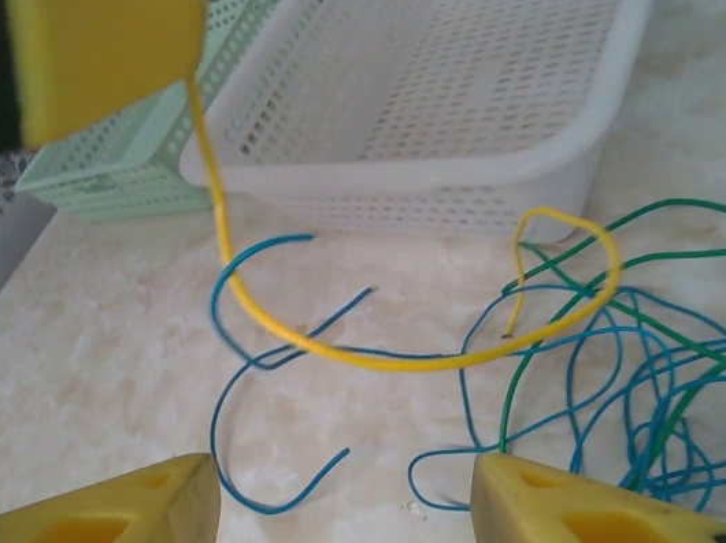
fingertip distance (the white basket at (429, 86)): 38.6 cm
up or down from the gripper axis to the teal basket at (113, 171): down
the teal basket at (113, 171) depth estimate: 47.3 cm
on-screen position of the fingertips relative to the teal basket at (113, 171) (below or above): below
